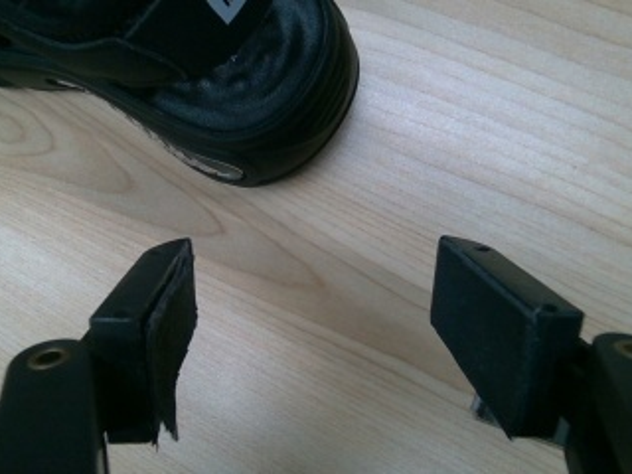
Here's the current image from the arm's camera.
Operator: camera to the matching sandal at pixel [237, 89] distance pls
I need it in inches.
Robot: 4.8 inches
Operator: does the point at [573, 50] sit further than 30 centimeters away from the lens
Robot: Nope
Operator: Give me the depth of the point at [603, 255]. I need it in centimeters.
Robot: 14.6 centimeters
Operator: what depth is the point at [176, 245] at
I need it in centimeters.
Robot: 9.3 centimeters
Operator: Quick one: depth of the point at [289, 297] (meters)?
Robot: 0.147 meters
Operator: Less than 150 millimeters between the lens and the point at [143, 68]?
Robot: Yep
